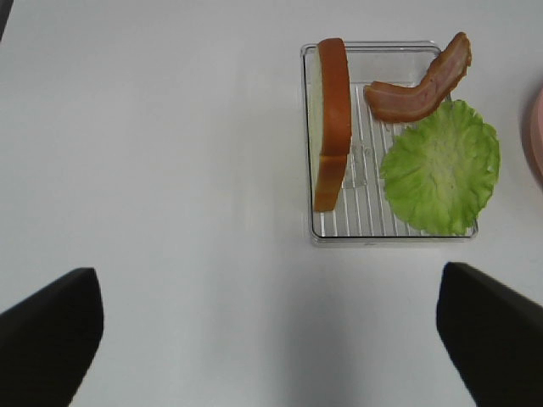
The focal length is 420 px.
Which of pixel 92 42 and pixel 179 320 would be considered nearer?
pixel 179 320

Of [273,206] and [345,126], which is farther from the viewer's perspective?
[273,206]

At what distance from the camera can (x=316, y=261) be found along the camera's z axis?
0.373 meters

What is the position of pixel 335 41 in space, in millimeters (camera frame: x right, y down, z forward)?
(48, -104, 305)

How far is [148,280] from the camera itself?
0.364 meters

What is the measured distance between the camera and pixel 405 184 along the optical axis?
1.275 feet

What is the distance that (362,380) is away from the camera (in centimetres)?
33.8

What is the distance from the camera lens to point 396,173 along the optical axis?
0.394 metres

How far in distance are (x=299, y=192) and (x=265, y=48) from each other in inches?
6.66

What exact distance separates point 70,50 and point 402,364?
0.445 meters

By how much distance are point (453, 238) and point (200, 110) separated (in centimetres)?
26.6

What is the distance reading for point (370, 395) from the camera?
1.098ft

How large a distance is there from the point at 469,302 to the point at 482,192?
0.250m

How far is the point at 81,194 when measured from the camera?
0.391 m

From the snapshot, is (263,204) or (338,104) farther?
(263,204)

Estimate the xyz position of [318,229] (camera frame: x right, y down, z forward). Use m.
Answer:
(0.045, 0.041, 0.384)

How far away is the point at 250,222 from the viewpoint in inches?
15.14

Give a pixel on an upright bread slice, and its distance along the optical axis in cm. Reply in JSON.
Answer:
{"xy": [328, 119], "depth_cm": 28.2}
